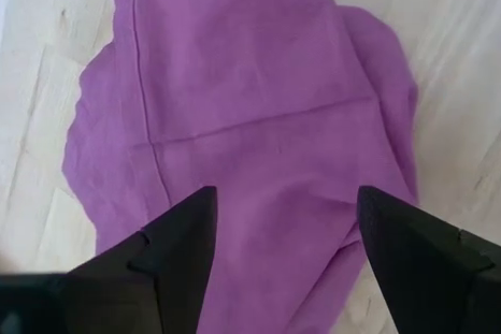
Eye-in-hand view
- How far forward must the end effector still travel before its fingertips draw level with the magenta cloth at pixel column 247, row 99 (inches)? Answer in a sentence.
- It's 2.4 in.
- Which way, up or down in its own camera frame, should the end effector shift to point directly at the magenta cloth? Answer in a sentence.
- Shift up.
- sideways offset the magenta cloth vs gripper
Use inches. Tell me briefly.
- 0.6 in to the left or so.
